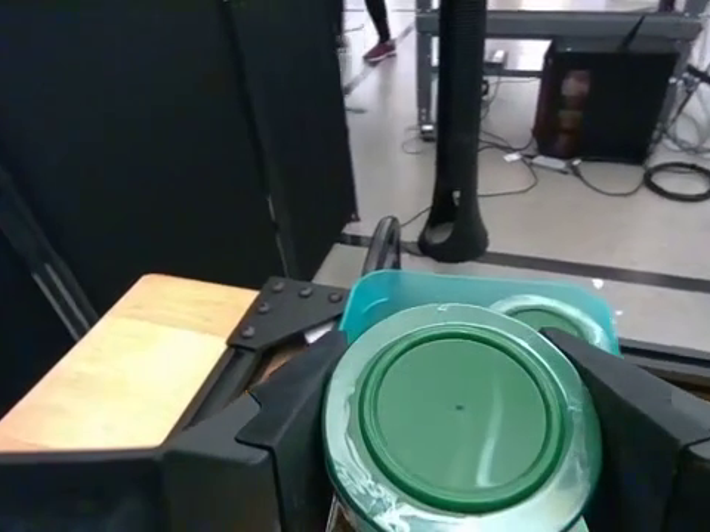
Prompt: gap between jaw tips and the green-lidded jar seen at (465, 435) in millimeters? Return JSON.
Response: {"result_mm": 38}

